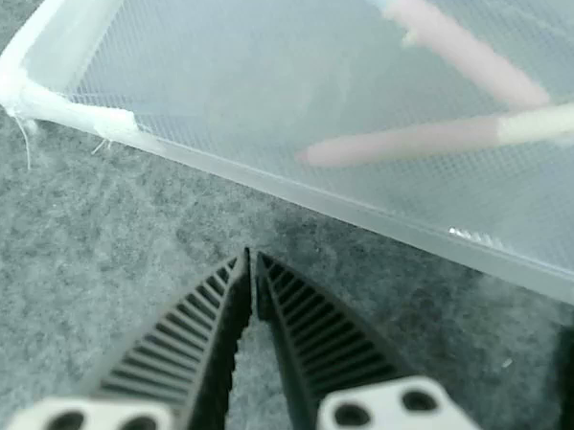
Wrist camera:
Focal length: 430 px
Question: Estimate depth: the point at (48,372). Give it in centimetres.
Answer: Maybe 16.4cm.

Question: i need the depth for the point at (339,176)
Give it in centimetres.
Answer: The point at (339,176) sits about 16.1cm away.

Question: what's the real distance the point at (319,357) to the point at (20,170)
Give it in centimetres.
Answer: The distance is about 15.6cm.

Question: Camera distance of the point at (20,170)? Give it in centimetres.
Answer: Somewhere near 18.2cm.

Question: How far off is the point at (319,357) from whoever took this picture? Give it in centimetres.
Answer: About 9.1cm from the camera.

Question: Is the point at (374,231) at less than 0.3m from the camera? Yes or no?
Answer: Yes.

